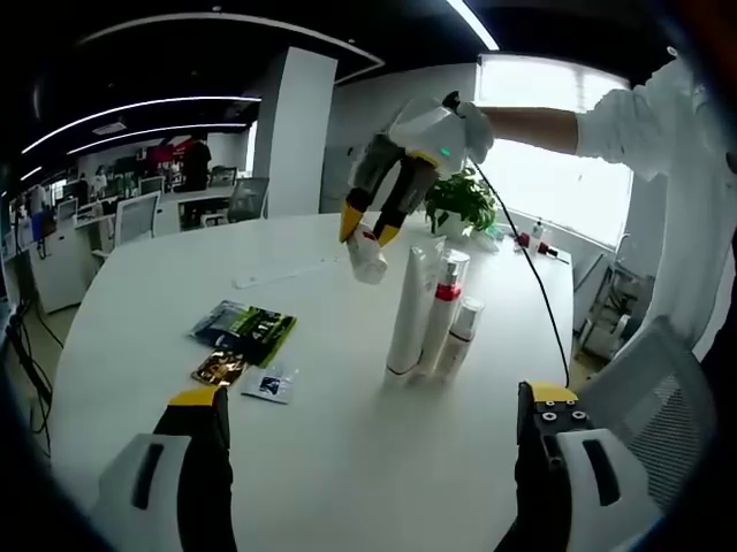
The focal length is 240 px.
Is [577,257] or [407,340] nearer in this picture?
[407,340]

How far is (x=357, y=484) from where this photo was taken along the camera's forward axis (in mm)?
162

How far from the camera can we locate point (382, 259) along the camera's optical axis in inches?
9.45

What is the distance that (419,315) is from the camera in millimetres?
235

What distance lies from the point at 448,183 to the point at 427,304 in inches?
34.07

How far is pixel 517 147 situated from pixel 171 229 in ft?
11.039

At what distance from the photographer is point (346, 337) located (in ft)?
1.196

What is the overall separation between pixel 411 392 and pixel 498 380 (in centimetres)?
13.8

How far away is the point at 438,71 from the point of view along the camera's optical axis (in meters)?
2.116

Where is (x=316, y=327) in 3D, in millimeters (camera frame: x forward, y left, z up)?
(378, 92, -82)

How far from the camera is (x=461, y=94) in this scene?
205.0 cm

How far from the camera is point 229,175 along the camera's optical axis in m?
3.079

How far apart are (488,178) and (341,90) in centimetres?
291.2

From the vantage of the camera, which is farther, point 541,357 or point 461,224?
point 461,224

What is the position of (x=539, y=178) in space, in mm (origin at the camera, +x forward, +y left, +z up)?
(1811, -1594, 937)

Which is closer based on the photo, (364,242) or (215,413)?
(215,413)

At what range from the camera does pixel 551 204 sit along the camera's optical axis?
5.889 ft
